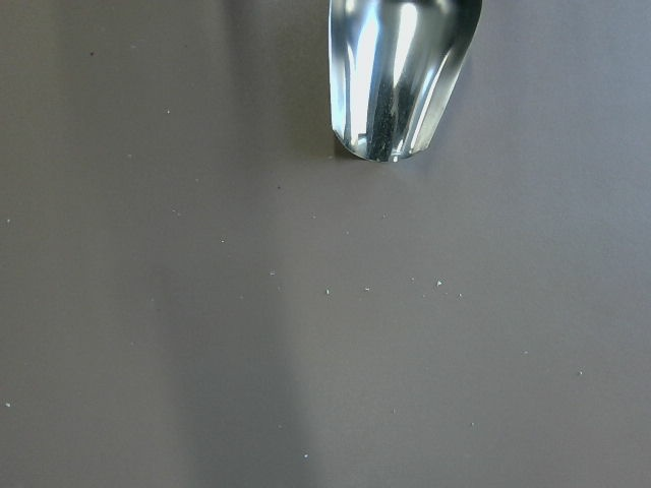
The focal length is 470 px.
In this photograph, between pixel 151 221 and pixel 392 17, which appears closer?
pixel 392 17

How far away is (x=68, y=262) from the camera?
0.35 meters

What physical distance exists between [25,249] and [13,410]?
0.409 feet

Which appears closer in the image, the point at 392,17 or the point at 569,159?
the point at 392,17

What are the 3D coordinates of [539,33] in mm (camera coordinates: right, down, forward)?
(157, -153, 343)

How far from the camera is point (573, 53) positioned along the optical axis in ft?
1.12

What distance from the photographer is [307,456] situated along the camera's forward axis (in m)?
0.36

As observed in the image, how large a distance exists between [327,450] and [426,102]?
0.27 metres

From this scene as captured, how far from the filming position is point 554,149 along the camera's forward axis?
34.6cm

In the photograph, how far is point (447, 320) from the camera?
352 millimetres

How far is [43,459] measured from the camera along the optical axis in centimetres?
36.0

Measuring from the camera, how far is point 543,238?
1.143ft

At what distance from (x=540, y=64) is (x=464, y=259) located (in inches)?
6.05

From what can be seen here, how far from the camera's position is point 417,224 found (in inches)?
13.75

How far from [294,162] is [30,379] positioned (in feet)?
0.86

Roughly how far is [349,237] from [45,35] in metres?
0.27

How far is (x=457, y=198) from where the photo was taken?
0.35m

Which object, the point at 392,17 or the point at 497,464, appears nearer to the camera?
the point at 392,17

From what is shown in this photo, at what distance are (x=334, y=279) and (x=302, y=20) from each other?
19.2 cm

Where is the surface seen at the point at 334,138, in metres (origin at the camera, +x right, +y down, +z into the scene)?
(0.006, -0.077, 0.348)

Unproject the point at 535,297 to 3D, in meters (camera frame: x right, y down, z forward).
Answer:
(0.157, 0.041, 0.350)
